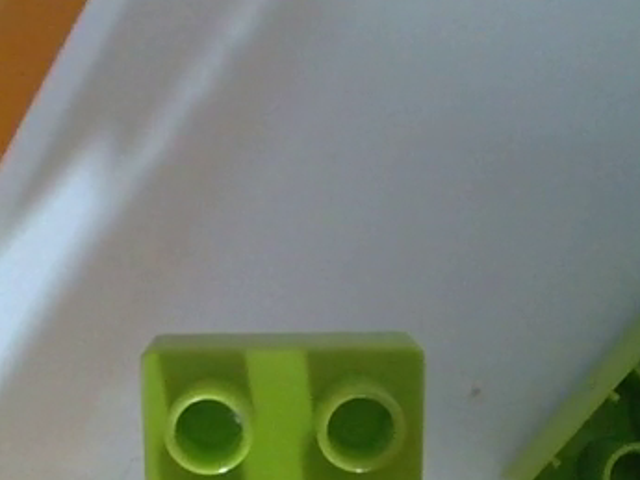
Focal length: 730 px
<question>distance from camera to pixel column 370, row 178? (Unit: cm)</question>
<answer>16.6 cm</answer>
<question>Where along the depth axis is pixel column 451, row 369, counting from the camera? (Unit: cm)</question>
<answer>15.7 cm</answer>
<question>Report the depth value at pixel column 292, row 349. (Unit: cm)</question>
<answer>8.0 cm</answer>
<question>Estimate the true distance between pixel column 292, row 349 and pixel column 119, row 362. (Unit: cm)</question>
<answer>8.7 cm</answer>
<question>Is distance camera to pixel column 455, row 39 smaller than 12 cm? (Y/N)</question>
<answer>N</answer>
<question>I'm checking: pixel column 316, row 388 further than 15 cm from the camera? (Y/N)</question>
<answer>N</answer>
